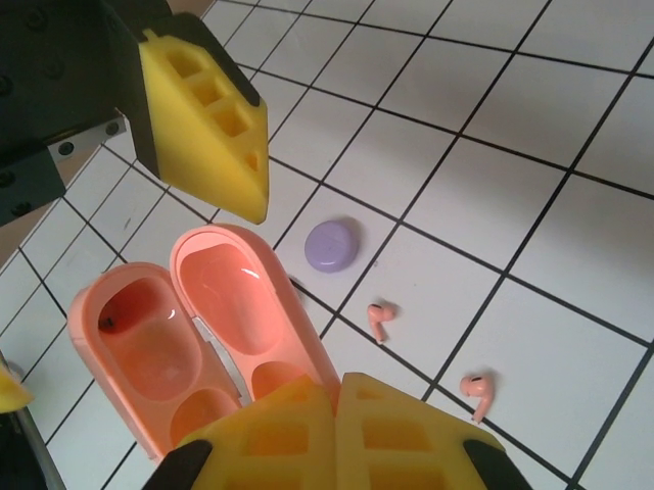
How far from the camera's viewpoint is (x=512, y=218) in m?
0.324

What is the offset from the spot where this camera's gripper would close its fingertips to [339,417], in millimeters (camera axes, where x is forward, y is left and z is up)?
(-23, 0, 5)

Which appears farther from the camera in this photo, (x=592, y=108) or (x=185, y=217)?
(x=185, y=217)

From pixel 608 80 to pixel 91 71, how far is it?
382 mm

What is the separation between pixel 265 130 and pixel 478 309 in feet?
0.780

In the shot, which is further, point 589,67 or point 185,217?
point 185,217

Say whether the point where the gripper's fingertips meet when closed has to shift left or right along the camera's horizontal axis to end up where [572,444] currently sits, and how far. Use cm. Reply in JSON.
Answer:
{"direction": "right", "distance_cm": 15.4}

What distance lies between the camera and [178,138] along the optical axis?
138 millimetres

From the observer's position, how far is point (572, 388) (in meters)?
0.265

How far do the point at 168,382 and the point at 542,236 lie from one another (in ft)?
0.972

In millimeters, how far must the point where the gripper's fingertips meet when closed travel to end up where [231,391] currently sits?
28

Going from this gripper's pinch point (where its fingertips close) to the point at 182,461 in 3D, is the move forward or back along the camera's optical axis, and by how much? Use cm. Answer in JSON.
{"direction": "back", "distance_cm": 3.5}

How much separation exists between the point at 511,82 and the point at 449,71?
0.208 feet

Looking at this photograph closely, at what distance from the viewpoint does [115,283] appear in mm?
90

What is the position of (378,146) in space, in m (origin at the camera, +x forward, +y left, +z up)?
(0.406, -0.052, 0.103)

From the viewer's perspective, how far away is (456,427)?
0.067m

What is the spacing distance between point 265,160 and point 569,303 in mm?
256

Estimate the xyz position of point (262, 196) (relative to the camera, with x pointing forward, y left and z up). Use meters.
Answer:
(0.126, 0.020, 0.016)

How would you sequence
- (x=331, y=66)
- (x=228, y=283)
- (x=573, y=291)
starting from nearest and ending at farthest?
(x=228, y=283) < (x=573, y=291) < (x=331, y=66)

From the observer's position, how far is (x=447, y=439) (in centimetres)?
6.3

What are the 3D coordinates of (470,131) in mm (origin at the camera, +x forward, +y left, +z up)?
(370, -132, 109)

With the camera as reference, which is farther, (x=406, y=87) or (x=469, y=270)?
(x=406, y=87)

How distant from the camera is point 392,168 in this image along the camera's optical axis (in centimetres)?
38.9

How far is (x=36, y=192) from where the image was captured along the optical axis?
5.73 inches

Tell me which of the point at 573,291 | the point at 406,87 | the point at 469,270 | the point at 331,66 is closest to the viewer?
the point at 573,291

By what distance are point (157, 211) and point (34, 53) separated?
0.407 meters

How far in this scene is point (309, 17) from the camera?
535mm
